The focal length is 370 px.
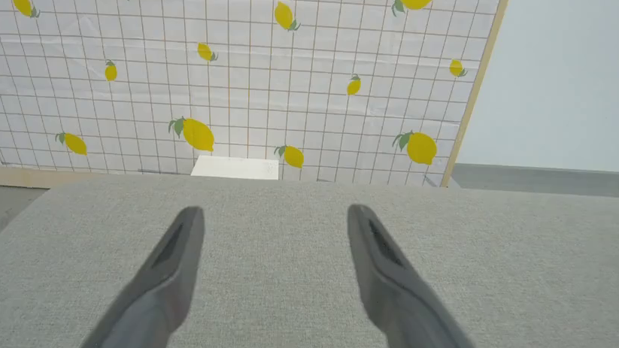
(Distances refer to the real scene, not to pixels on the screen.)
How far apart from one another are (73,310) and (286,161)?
27.00 inches

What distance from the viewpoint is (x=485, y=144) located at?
1107 millimetres

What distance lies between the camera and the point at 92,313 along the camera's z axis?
0.25 metres

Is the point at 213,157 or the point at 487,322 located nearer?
the point at 487,322

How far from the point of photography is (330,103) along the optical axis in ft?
2.80

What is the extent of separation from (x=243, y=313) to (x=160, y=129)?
2.262 ft

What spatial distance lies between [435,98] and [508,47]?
10.84 inches

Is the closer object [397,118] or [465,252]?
[465,252]

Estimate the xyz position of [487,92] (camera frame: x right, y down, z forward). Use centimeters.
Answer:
(45.1, -20.8, 102.6)

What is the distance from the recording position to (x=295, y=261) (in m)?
0.32

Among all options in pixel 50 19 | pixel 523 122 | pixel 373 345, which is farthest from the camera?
pixel 523 122

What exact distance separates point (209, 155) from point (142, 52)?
0.889 ft

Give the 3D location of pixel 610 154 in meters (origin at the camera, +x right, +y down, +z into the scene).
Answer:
(0.850, -0.054, 1.153)

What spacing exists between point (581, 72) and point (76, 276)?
119.8cm

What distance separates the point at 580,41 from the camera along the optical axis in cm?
98.6

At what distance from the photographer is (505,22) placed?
0.95 meters

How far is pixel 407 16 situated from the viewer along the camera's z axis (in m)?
0.78

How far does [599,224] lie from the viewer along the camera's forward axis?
45.5cm

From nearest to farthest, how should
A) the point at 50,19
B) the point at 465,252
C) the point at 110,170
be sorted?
the point at 465,252, the point at 50,19, the point at 110,170

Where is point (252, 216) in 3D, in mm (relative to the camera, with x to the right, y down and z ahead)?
(-59, 43, 374)

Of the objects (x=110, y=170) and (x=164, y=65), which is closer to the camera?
(x=164, y=65)

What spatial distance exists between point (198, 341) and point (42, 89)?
0.82m

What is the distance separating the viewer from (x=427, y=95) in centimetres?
85.9
